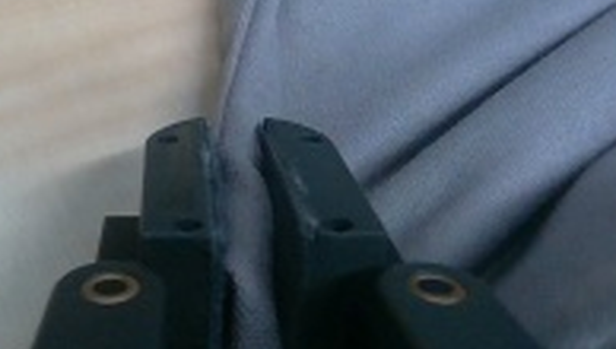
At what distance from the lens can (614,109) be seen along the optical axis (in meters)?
0.13

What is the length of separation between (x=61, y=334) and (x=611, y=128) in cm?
10.4

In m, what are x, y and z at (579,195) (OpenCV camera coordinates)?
(0.043, 0.003, 0.124)

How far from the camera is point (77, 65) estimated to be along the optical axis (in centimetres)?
12.2

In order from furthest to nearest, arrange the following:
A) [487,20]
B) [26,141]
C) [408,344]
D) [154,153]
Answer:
1. [487,20]
2. [26,141]
3. [154,153]
4. [408,344]

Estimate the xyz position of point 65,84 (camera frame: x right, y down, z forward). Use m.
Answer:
(-0.044, -0.016, 0.119)

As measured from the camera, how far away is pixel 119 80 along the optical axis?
0.12 meters

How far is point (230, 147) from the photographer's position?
103 millimetres

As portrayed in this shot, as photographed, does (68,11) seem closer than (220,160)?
No

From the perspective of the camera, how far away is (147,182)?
0.08 metres

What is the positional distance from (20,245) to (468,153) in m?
0.07

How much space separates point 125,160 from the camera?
116 millimetres

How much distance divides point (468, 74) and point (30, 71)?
0.08m

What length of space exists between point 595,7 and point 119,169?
99 millimetres

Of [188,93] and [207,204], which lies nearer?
[207,204]

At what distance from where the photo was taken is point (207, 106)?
0.11 meters

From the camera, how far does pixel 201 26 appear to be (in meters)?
0.13

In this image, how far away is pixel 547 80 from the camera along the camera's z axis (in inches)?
5.10

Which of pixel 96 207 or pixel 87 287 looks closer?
pixel 87 287

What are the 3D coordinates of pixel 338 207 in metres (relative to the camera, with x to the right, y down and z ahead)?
(0.003, 0.004, 0.081)

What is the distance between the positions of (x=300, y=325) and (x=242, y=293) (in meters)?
0.01

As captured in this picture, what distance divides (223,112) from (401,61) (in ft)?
0.12

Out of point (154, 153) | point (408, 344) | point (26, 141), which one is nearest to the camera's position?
point (408, 344)
